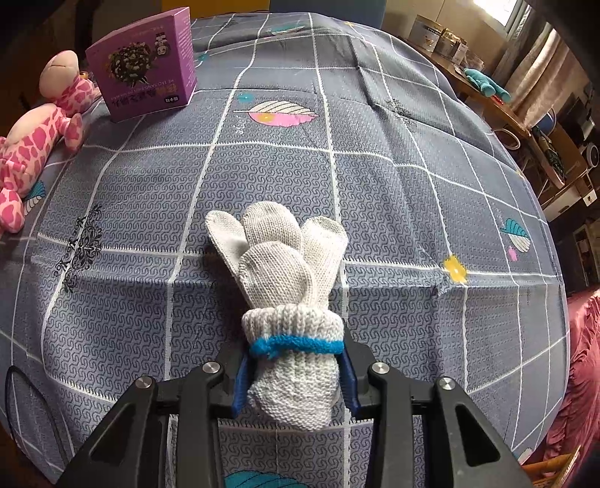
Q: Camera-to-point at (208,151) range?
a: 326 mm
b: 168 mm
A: b
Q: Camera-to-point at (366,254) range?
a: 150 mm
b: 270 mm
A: a
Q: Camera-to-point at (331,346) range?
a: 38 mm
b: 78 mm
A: b
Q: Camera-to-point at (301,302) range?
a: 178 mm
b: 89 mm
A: b
